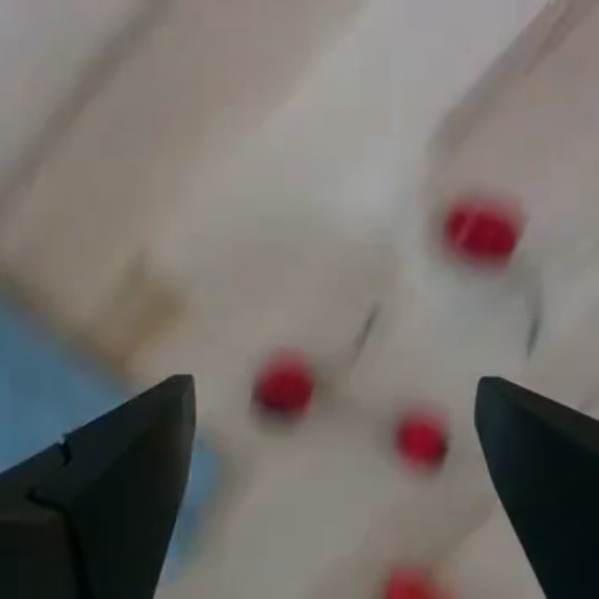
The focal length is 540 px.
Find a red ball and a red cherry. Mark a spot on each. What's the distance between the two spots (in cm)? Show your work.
Red ball: at (282, 396), depth ≈ 18.7 cm
Red cherry: at (481, 223), depth ≈ 17.6 cm
Gap across the image ≈ 8.8 cm
Depth gap = 18.7 - 17.6 = 1.1 cm
Straight-line distance = sqrt(gap across the image^2 + depth gap^2) = sqrt(8.8^2 + 1.1^2) = 8.9 cm
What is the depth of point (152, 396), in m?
0.093
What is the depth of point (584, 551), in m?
0.074
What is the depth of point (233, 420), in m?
0.200
